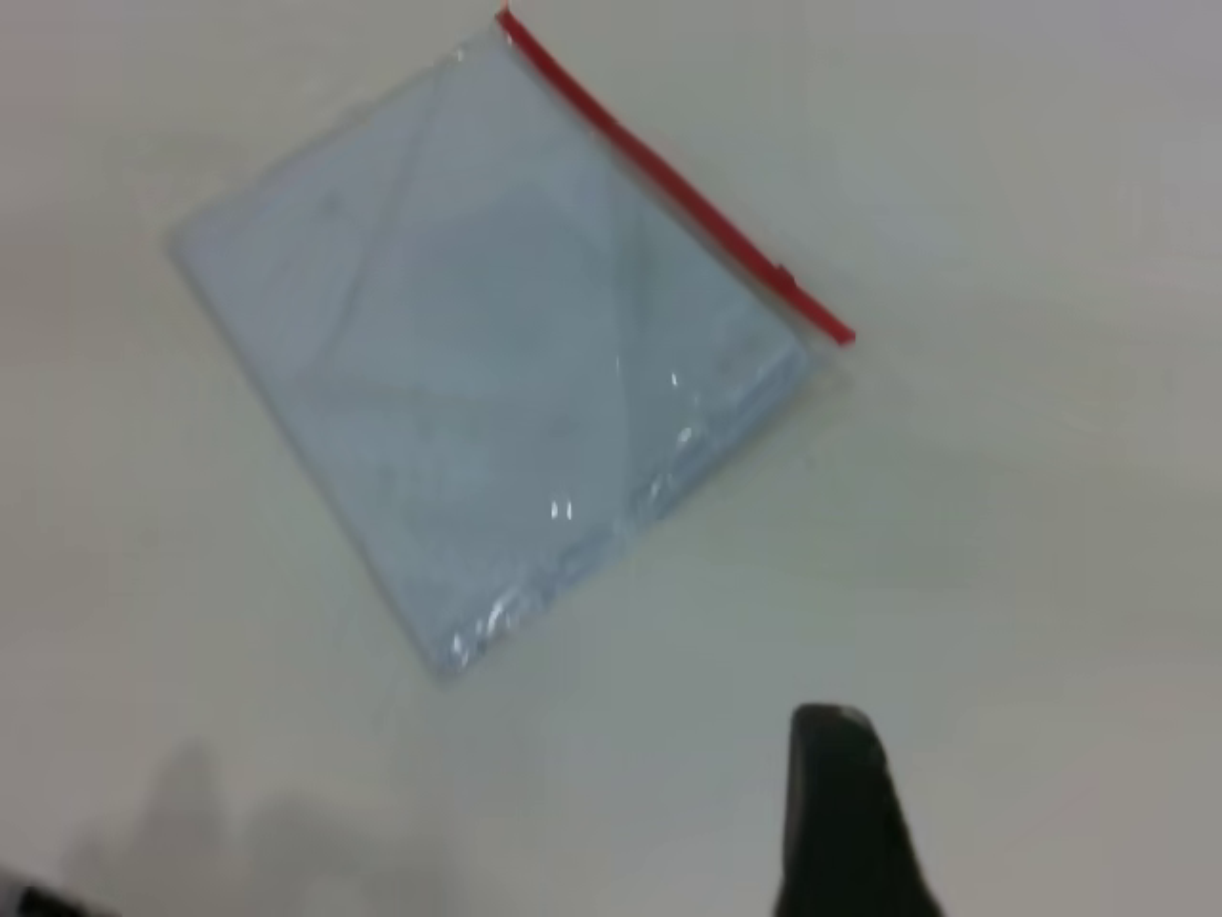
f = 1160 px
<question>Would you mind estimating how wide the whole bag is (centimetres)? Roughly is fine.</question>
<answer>Around 24 centimeters</answer>
